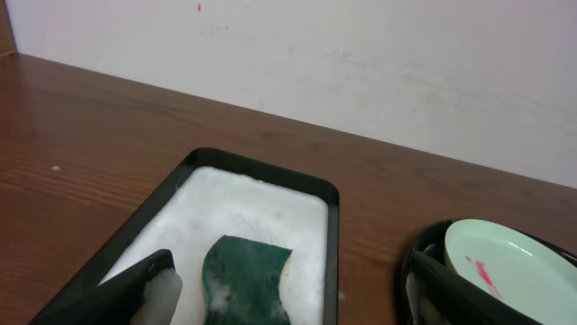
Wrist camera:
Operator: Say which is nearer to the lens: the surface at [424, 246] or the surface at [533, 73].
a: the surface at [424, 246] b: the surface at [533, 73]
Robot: a
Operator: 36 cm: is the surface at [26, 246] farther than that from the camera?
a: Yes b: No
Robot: b
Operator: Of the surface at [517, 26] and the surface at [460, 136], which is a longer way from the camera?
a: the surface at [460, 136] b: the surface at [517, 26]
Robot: a
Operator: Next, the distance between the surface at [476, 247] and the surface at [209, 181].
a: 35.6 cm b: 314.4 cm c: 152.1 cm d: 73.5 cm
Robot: a
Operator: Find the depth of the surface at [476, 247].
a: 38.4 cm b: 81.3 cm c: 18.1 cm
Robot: a
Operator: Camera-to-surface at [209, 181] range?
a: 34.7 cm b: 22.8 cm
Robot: a
